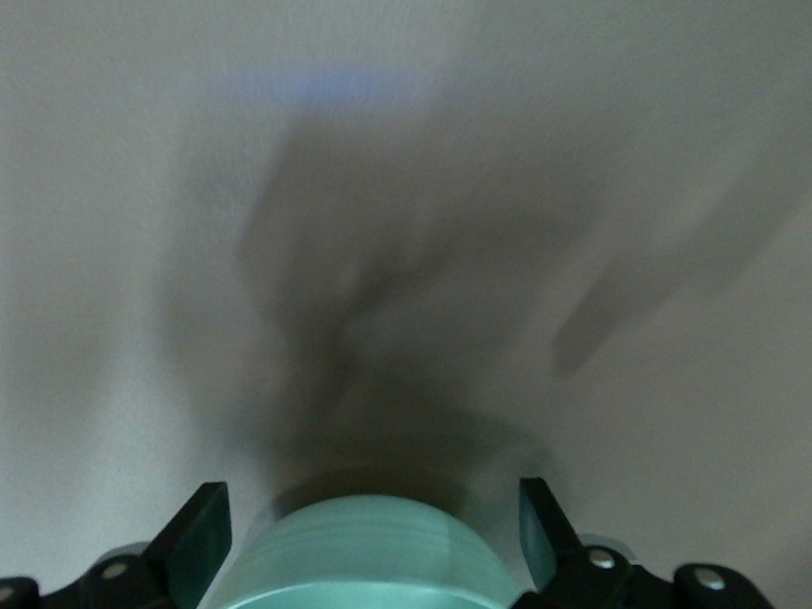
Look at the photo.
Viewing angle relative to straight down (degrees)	28°
